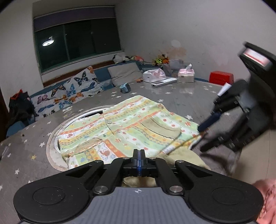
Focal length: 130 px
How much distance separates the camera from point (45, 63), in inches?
77.5 inches
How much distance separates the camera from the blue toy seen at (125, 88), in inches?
23.4 inches
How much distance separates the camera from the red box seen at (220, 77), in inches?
49.2 inches
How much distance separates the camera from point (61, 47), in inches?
81.6 inches
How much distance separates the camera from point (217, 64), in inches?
58.7 inches
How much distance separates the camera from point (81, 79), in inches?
71.0 inches
